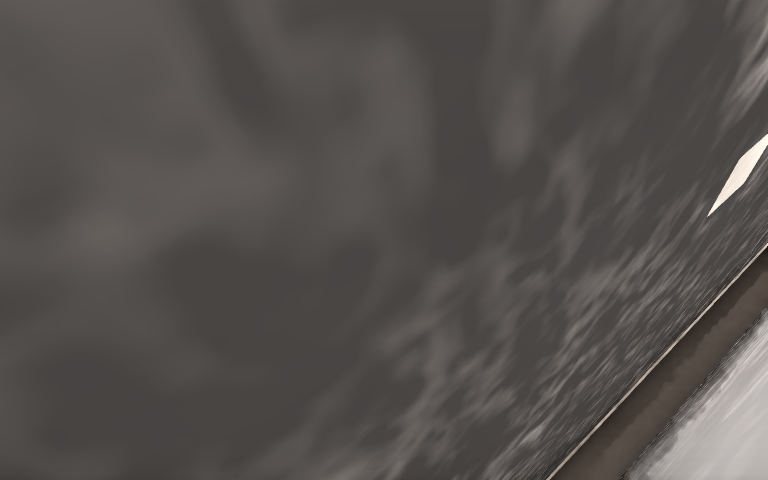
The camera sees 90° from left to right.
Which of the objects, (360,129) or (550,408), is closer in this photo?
(360,129)

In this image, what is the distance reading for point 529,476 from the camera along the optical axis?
26.49 inches

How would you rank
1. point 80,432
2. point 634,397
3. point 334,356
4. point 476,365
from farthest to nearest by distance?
point 634,397 → point 476,365 → point 334,356 → point 80,432

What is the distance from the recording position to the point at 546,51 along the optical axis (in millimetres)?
117

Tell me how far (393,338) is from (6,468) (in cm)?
10.9

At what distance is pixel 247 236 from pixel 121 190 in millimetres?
26

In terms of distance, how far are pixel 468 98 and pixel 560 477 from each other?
1154mm

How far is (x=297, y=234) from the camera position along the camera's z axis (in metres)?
0.097

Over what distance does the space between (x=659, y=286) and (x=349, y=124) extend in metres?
0.500

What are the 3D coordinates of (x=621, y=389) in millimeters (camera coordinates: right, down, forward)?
(527, 332, 858)

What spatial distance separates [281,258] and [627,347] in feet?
2.031

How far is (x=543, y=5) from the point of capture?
106 millimetres

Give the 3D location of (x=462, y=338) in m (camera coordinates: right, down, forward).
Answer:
(0.039, 0.049, 0.191)

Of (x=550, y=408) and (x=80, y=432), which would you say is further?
(x=550, y=408)

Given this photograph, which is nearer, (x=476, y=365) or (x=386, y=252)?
(x=386, y=252)

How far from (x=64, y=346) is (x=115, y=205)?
0.032 meters

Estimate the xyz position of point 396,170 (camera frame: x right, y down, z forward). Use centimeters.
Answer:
(0.3, -1.9, 10.6)

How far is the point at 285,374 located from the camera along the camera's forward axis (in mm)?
123

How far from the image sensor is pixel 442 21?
0.090 meters

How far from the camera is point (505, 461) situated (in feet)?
1.474

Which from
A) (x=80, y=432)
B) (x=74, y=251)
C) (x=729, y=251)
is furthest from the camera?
(x=729, y=251)

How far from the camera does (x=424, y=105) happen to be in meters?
0.100

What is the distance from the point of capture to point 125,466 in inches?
4.05
